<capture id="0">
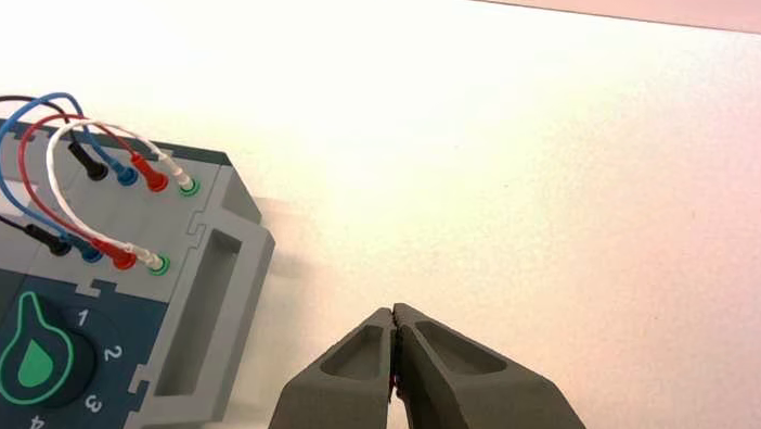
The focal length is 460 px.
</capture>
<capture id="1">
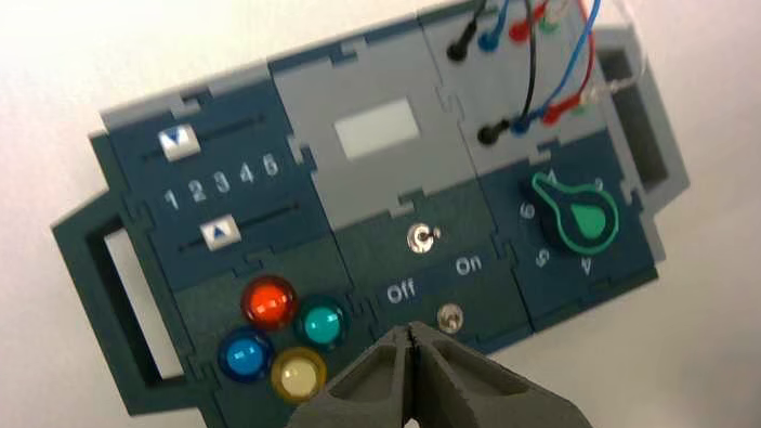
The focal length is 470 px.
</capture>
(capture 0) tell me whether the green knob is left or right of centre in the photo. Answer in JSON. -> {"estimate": "left"}
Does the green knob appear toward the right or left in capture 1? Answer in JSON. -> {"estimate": "right"}
